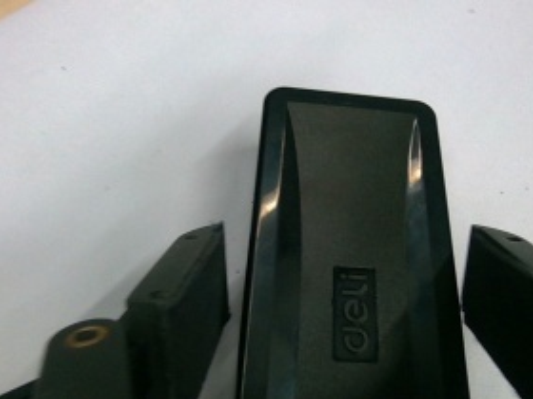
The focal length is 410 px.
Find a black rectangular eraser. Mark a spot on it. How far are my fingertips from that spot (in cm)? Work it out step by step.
Where the fingertips would meet: at (345, 255), depth ≈ 11.4 cm
Black rectangular eraser: at (349, 276), depth ≈ 7.9 cm
Ahead = object depth - fingertip depth = 7.9 - 11.4 = -3.5 cm
Right of the fingertips ≈ -0.2 cm
Down from the fingertips ≈ 0.2 cm
Straight-line distance = sqrt(ahead^2 + right^2 + down^2) = sqrt((-3.5)^2 + (-0.2)^2 + 0.2^2) = 3.5 cm
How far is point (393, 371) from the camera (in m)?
0.07
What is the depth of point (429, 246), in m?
0.08
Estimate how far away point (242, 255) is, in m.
0.12
